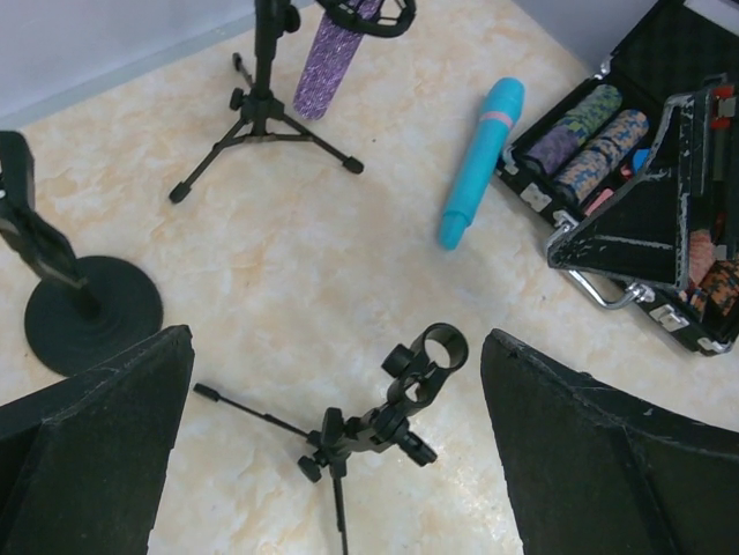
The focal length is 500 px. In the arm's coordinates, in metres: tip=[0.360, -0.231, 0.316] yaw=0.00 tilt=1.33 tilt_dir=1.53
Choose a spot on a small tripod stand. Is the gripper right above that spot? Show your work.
Small tripod stand: pixel (372, 433)
Where the gripper would land: (277, 457)
Offset right in the image ≈ 0.039 m
Offset up in the image ≈ -0.008 m, ignoring height (the point only appears above the landing spot because of the viewpoint)
Image right, in the arm's axes = (cos(yaw), sin(yaw)) = (cos(0.00), sin(0.00)) = (1.000, 0.000)
Image up, in the arm's axes = (-sin(yaw), cos(yaw)) = (0.000, 1.000)
Move = offset right × image right + offset up × image up = 0.039 × (1.000, 0.000) + (-0.008) × (0.000, 1.000) = (0.039, -0.008) m
Goal = tip + move = (0.360, -0.231) + (0.039, -0.008) = (0.399, -0.239) m
Distance to move = √(0.039² + (-0.008)²) = 0.040 m
Lined up (within 0.02 m)? 0.040 ≥ 0.02, so no
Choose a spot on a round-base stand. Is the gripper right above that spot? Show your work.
Round-base stand: pixel (73, 341)
Where the gripper would land: (277, 457)
Offset right in the image ≈ -0.171 m
Offset up in the image ≈ 0.083 m
Image right, in the arm's axes = (cos(yaw), sin(yaw)) = (cos(0.00), sin(0.00)) = (1.000, 0.000)
Image up, in the arm's axes = (-sin(yaw), cos(yaw)) = (0.000, 1.000)
Move = offset right × image right + offset up × image up = -0.171 × (1.000, 0.000) + 0.083 × (0.000, 1.000) = (-0.171, 0.083) m
Goal = tip + move = (0.360, -0.231) + (-0.171, 0.083) = (0.189, -0.148) m
Distance to move = √((-0.171)² + 0.083²) = 0.190 m
Lined up (within 0.02 m)? 0.190 ≥ 0.02, so no
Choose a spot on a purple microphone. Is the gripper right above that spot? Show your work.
Purple microphone: pixel (338, 41)
Where the gripper would land: (277, 457)
Offset right in the image ≈ 0.029 m
Offset up in the image ≈ 0.322 m
Image right, in the arm's axes = (cos(yaw), sin(yaw)) = (cos(0.00), sin(0.00)) = (1.000, 0.000)
Image up, in the arm's axes = (-sin(yaw), cos(yaw)) = (0.000, 1.000)
Move = offset right × image right + offset up × image up = 0.029 × (1.000, 0.000) + 0.322 × (0.000, 1.000) = (0.029, 0.322) m
Goal = tip + move = (0.360, -0.231) + (0.029, 0.322) = (0.389, 0.091) m
Distance to move = √(0.029² + 0.322²) = 0.323 m
Lined up (within 0.02 m)? 0.323 ≥ 0.02, so no
